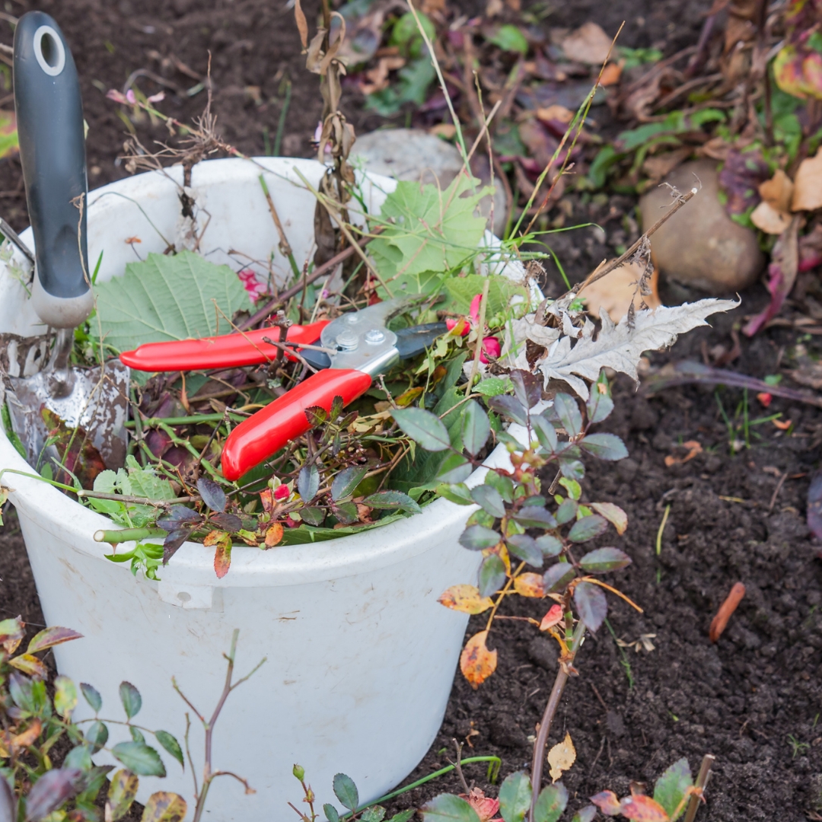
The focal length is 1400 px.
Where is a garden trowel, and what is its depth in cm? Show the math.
Pixel: (59, 262)
Endpoints: (42, 12), (77, 464)
Span in the image = √((77 − 42)² + (464 − 12)²) = 453 px
Actual span ≈ 23.0 cm
Depth = focal length × actual span / span in the image = 1400 × 23.0 / 453 = 71.1 cm
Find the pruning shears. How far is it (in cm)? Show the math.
Pixel: (329, 382)
Endpoints: (125, 364), (446, 332)
Span in the image = √((446 − 125)² + (364 − 332)²) = 323 px
Actual span ≈ 16.3 cm
Depth = focal length × actual span / span in the image = 1400 × 16.3 / 323 = 70.7 cm
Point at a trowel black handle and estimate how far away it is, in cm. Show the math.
Pixel: (53, 167)
Endpoints: (39, 12), (68, 325)
Span in the image = √((68 − 39)² + (325 − 12)²) = 314 px
Actual span ≈ 15.2 cm
Depth = focal length × actual span / span in the image = 1400 × 15.2 / 314 = 67.8 cm
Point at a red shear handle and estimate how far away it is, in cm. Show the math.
Pixel: (218, 350)
Endpoints: (123, 363), (319, 336)
Span in the image = √((319 − 123)² + (363 − 336)²) = 198 px
Actual span ≈ 10.1 cm
Depth = focal length × actual span / span in the image = 1400 × 10.1 / 198 = 71.4 cm
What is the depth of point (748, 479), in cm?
103.6
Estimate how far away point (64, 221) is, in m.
0.70
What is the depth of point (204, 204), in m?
0.84
